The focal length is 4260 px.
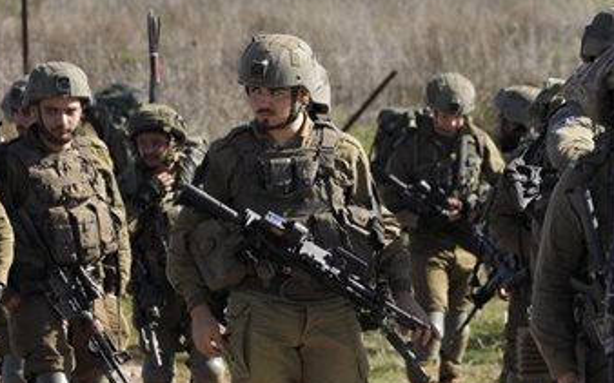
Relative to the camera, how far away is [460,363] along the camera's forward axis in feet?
94.3

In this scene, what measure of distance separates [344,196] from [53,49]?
3863 centimetres

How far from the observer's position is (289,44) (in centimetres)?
1553

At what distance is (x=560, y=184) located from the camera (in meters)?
12.9

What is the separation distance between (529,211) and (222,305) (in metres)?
3.20

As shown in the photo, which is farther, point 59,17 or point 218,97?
point 59,17

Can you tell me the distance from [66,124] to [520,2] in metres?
44.6

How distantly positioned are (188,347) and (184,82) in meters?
22.9

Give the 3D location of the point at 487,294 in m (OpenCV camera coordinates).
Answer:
(1.01, 0.58, 23.87)

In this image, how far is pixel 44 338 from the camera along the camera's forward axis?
18639 mm

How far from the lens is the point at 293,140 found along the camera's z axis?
1573cm

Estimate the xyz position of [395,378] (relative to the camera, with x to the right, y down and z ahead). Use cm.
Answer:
(59, 126, 2866)

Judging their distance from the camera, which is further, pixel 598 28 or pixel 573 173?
pixel 598 28

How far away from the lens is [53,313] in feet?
61.5

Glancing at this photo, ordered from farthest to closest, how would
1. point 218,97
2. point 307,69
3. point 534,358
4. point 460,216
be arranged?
point 218,97, point 460,216, point 534,358, point 307,69

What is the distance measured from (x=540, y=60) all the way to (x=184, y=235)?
33.0 metres

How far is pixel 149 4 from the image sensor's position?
6407cm

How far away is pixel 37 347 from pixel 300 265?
3.46 meters

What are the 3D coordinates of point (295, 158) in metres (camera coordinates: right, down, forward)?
(-0.04, -0.12, 15.64)

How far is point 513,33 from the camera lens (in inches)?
2121

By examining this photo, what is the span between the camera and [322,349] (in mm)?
15664

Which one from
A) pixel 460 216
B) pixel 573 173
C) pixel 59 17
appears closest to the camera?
pixel 573 173

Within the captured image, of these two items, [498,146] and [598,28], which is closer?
[598,28]
